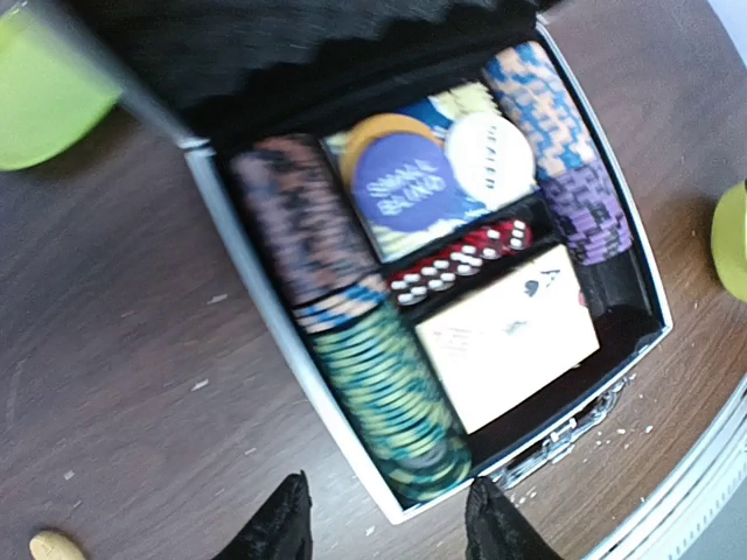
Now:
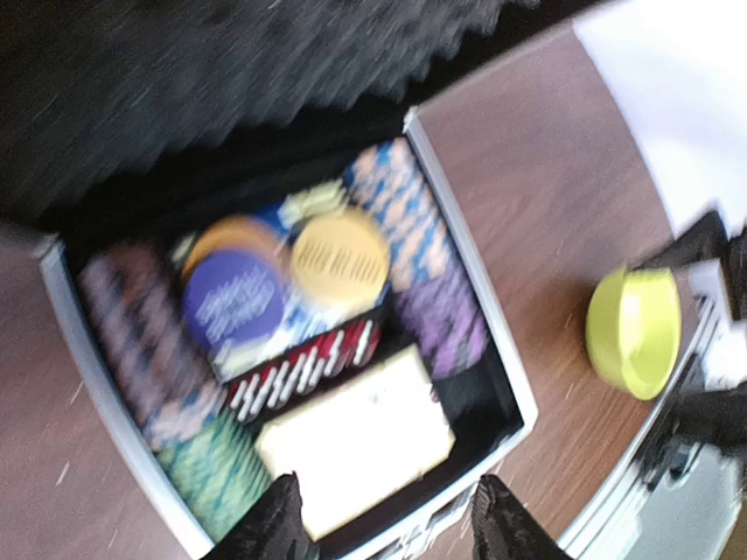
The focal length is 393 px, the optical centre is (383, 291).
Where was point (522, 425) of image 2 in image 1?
[662, 326]
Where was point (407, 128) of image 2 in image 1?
[540, 31]
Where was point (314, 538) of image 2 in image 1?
[468, 432]
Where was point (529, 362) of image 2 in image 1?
[661, 268]
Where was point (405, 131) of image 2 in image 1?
[538, 33]
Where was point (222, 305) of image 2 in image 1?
[385, 188]
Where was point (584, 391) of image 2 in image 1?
[710, 304]
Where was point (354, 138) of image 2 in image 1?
[494, 37]
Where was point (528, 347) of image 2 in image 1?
[659, 253]
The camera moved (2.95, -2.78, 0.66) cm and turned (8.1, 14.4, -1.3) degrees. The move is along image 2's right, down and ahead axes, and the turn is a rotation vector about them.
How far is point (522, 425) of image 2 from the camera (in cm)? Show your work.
Match in image 1: (662, 326)
Lens distortion: too large to triangulate
Depth ~ 22.7 cm
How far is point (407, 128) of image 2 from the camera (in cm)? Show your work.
Match in image 1: (540, 31)
Lens distortion: too large to triangulate
Depth ~ 21.1 cm
